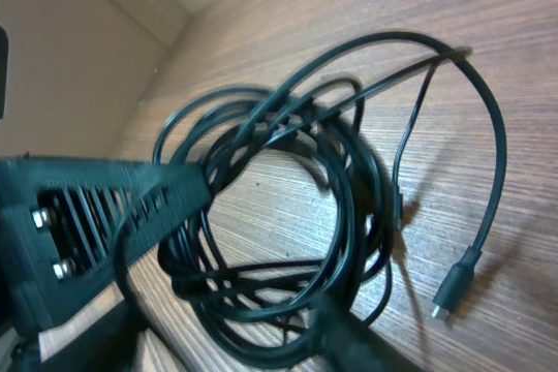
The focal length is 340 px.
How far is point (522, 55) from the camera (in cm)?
20.3
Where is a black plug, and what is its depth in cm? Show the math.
Position in the image: (455, 285)
Endpoints: (434, 317), (478, 249)
Size in pixels = √((478 - 434)² + (317 - 249)²) = 81 px
True size ≈ 4.2 cm
Distance = focal length × true size / size in pixels = 340 × 4.2 / 81 = 17.6 cm
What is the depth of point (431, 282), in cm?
18.3
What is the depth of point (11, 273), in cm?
11.6
